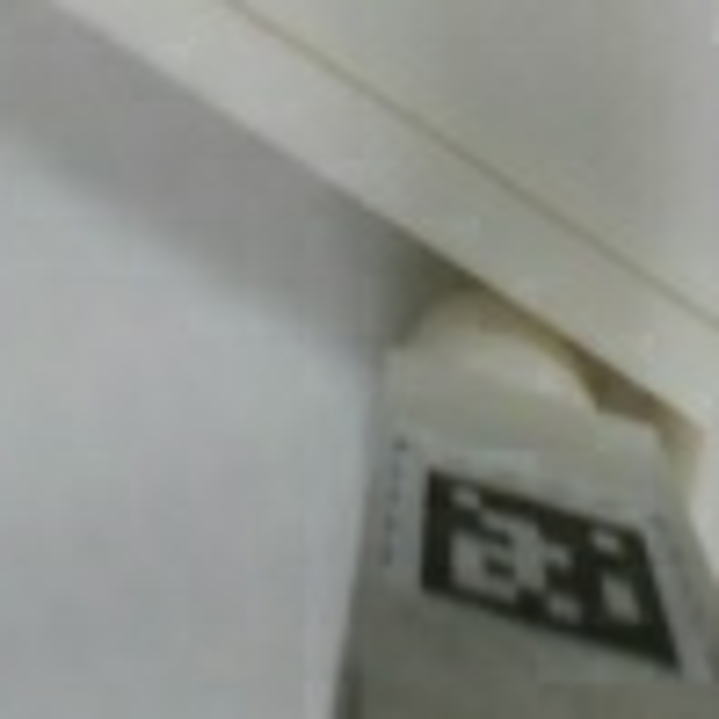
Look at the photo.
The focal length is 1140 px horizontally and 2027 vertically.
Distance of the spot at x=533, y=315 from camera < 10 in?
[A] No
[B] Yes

B

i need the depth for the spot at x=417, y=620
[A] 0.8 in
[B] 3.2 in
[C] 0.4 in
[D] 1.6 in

B

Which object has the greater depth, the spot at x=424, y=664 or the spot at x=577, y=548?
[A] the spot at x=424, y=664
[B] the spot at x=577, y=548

B

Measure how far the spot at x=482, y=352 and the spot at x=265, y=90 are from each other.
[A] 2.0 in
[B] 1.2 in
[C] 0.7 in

B

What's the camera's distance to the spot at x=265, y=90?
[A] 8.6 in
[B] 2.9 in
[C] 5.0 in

C

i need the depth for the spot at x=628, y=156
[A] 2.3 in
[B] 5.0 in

B

